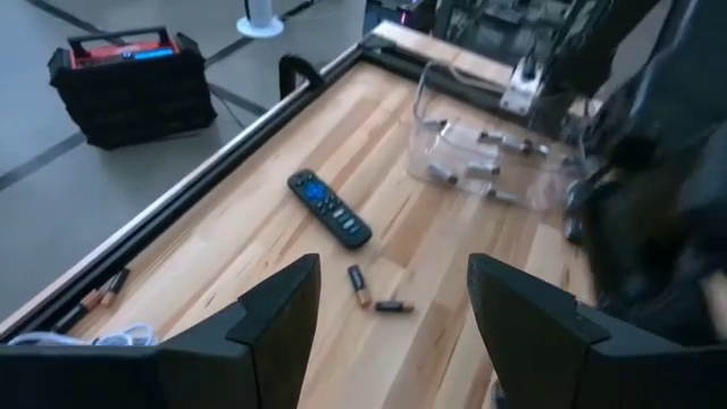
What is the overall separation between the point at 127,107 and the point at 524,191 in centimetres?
165.4

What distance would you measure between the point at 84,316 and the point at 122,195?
4.498 feet

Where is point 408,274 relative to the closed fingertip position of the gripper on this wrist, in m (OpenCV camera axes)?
(0.042, 0.063, 0.341)

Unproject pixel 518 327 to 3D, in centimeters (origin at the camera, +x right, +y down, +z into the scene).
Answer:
(3.3, 2.6, 7.9)

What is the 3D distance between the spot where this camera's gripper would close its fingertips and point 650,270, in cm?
16.6

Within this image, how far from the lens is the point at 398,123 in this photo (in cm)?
63.0

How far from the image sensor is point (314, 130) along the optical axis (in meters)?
0.595

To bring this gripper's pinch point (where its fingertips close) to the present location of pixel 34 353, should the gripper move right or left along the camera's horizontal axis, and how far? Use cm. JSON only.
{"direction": "left", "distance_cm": 4.1}

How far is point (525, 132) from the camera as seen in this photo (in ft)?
2.135

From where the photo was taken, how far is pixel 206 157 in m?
1.714

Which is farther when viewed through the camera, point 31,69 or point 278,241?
point 31,69

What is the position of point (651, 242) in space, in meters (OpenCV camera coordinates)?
(0.148, 0.018, 0.188)

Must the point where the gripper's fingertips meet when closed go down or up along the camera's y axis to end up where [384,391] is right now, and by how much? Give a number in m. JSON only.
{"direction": "down", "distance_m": 0.164}

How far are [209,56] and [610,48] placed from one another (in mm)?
2329

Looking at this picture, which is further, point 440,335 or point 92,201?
point 92,201

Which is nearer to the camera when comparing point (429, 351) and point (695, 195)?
point (695, 195)

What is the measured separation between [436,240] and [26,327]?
1.473 feet

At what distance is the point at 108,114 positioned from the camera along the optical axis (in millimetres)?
1543

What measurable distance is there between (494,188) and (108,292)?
51.3 cm

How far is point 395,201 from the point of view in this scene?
1.708 feet

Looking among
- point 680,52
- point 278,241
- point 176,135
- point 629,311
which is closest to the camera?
point 629,311

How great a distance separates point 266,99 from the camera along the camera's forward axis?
6.813ft

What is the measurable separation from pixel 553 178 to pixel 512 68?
12.34 inches

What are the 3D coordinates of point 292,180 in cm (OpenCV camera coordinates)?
(-9.9, -3.7, 49.7)

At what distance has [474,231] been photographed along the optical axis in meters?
0.504

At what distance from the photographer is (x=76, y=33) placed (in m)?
2.254

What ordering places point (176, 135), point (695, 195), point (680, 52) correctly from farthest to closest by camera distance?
1. point (176, 135)
2. point (680, 52)
3. point (695, 195)
